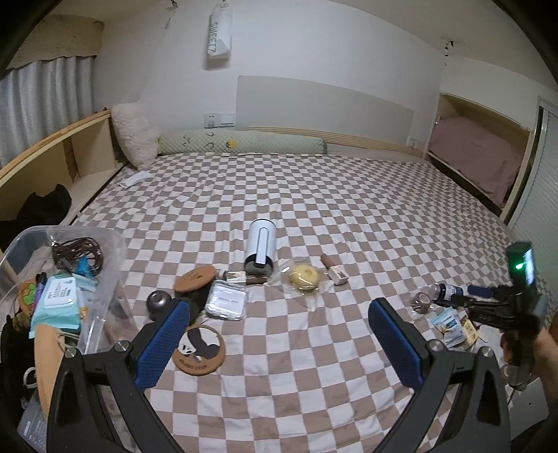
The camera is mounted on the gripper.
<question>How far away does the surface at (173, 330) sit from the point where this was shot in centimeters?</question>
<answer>Around 8.8 centimetres.</answer>
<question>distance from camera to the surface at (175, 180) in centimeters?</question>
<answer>Roughly 74.0 centimetres from the viewpoint.</answer>
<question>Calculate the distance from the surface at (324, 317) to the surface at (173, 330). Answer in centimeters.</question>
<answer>Close to 34.0 centimetres.</answer>
